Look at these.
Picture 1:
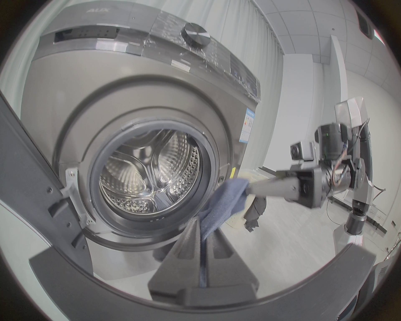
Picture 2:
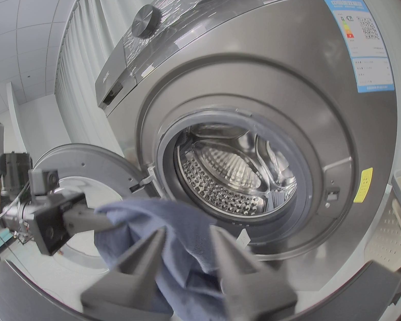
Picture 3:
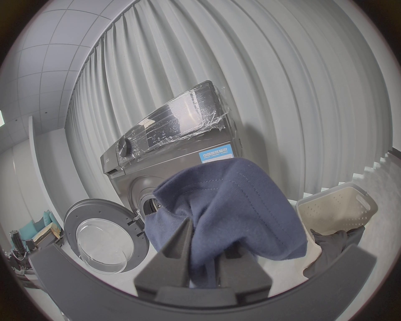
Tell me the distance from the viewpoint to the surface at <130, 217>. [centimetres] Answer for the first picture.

26.1 centimetres.

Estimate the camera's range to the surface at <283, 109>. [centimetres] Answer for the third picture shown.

55.5 centimetres.

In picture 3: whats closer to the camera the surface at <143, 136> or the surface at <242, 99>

The surface at <143, 136>.

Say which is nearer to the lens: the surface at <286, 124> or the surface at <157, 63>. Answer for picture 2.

The surface at <286, 124>.

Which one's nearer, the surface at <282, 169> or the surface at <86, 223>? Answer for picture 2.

The surface at <86, 223>.

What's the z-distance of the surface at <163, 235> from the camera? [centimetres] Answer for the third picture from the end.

28.5 centimetres.

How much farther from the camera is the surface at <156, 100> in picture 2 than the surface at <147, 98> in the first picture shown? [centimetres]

6.8 centimetres.

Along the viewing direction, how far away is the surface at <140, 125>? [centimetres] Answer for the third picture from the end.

16.1 centimetres.

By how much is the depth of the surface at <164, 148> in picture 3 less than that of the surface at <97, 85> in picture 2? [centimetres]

4.3 centimetres.

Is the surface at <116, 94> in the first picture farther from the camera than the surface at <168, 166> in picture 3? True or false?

False.

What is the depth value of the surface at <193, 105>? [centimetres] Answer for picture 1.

21.1 centimetres.

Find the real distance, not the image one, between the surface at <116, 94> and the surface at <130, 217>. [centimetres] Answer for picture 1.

31.2 centimetres.

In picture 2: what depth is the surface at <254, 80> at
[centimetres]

13.9 centimetres.

